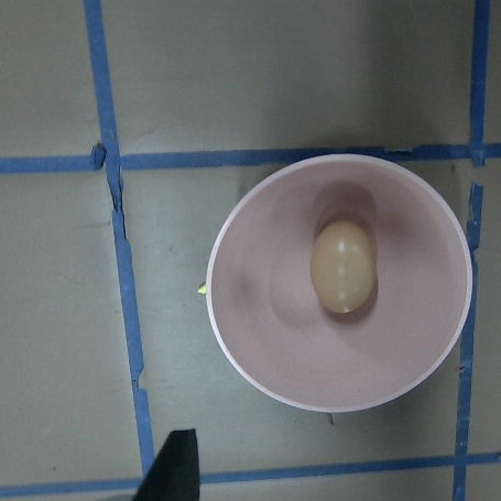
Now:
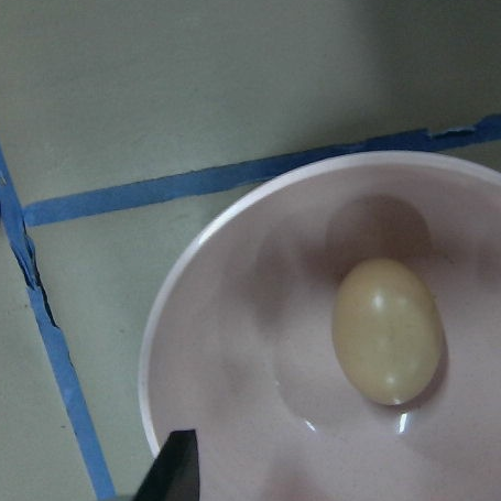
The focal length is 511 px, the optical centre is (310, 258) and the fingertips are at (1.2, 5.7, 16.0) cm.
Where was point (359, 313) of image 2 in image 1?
[329, 252]
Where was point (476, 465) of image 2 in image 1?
[384, 355]
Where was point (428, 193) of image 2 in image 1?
[379, 185]
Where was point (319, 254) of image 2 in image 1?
[308, 214]
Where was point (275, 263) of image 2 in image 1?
[282, 216]
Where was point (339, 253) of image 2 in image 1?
[321, 214]
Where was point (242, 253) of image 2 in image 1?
[265, 205]
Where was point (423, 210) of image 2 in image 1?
[375, 195]
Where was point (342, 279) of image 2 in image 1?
[321, 230]
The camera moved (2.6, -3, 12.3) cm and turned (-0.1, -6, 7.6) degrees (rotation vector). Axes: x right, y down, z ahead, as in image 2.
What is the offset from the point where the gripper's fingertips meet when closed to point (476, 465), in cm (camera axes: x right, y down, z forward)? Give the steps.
Match in image 1: (384, 355)
Lens distortion: small
Without the rotation = (384, 355) rotated by (0.1, 6, -7.6) degrees = (452, 342)
Parallax in y = 342 - 465 = -123 px
Pixels from centre = 342 - 258 = 84 px
Depth = (focal length · move down - pixels from centre · move ahead) / parallax = (511 · (-3) - 84 · 12.3) / (-123) = (-1533 - 1033.2) / (-123) = -2566.2 / (-123) = 20.9 cm
Right of the camera = (x - centre x) · depth / focal length = (476 - 310) · 20.9 / 511 = 6.8 cm
Down from the camera = (y - centre y) · depth / focal length = (465 - 258) · 20.9 / 511 = 8.5 cm
From the fingertips = (right, down, depth) - fingertips = (6.8, 8.5, 20.9) - (1.2, 5.7, 16.0) = (5.6, 2.8, 4.9) cm
Between the fingers? no
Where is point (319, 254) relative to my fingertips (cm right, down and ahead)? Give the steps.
Match in image 1: (308, 214)
Lens distortion: small
Without the rotation = (308, 214) rotated by (0.1, 6, -7.6) degrees = (356, 210)
Parallax in y = 210 - 254 = -44 px
Pixels from centre = 210 - 258 = -48 px
Depth = (focal length · move down - pixels from centre · move ahead) / parallax = (511 · (-3) - (-48) · 12.3) / (-44) = (-1533 - (-590.4)) / (-44) = -942.6 / (-44) = 21.4 cm
Right of the camera = (x - centre x) · depth / focal length = (319 - 310) · 21.4 / 511 = 0.4 cm
Down from the camera = (y - centre y) · depth / focal length = (254 - 258) · 21.4 / 511 = -0.2 cm
From the fingertips = (right, down, depth) - fingertips = (0.4, -0.2, 21.4) - (1.2, 5.7, 16.0) = (-0.8, -5.9, 5.4) cm
Between the fingers? no
